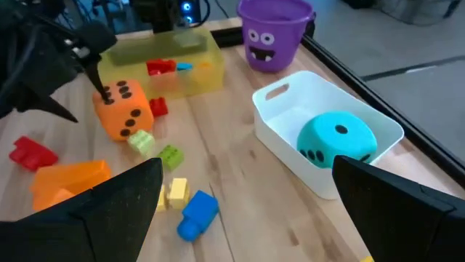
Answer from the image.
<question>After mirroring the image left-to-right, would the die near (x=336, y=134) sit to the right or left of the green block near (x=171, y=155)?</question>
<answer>Left</answer>
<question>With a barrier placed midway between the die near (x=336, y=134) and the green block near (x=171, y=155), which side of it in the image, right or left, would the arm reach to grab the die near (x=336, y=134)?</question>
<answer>Right</answer>
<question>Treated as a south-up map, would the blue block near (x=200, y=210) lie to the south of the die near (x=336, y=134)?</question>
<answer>No</answer>
